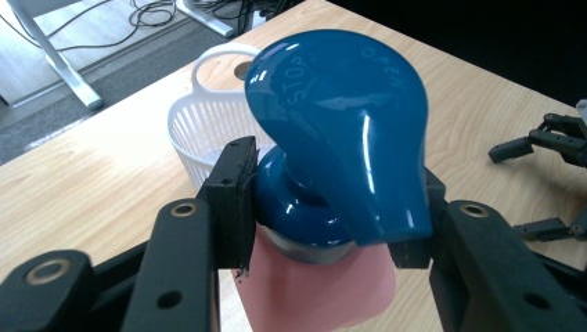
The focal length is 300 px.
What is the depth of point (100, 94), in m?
1.383
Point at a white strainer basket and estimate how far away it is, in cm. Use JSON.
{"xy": [211, 119], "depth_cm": 31.8}
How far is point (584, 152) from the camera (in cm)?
28.6
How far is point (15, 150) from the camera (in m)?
1.200
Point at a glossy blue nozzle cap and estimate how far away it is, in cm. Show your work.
Pixel: (335, 87)
Opposite edges: (275, 139), (424, 134)
Size in the image = √((424 - 275)² + (139 - 134)²) = 149 px
Real size ≈ 3.2 cm
Distance = focal length × real size / size in the image = 300 × 3.2 / 149 = 6.4 cm
